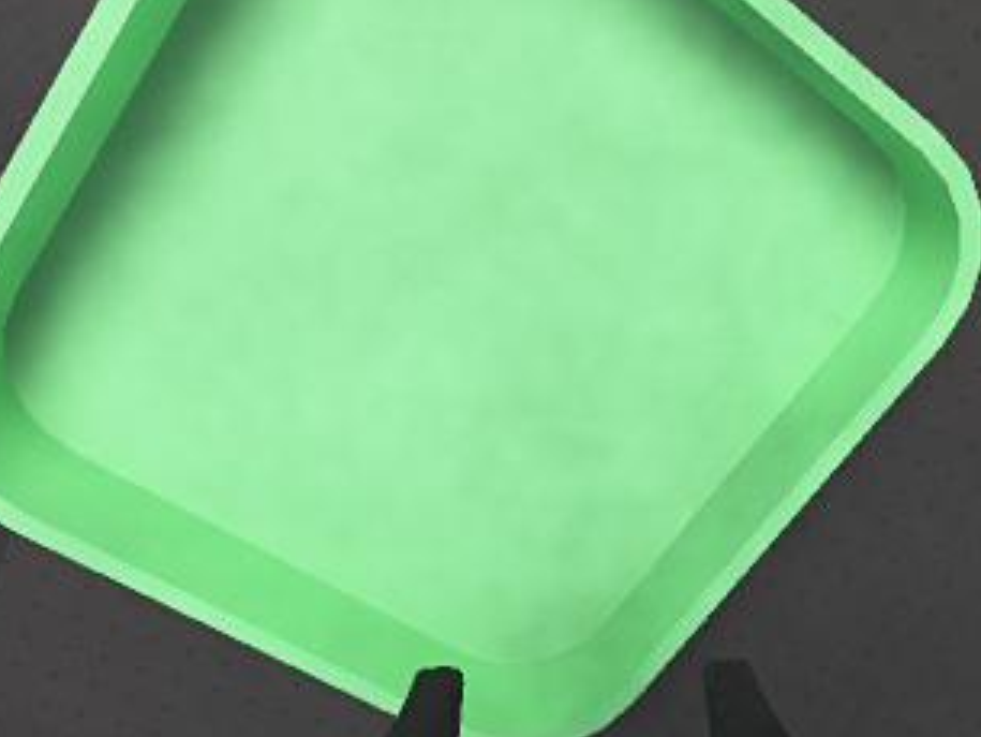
The approach depth from the fingertips to the tray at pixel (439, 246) is about 14.2 centimeters.
To be in line with the tray, the fingertips should slide 3.7 centimeters to the left.
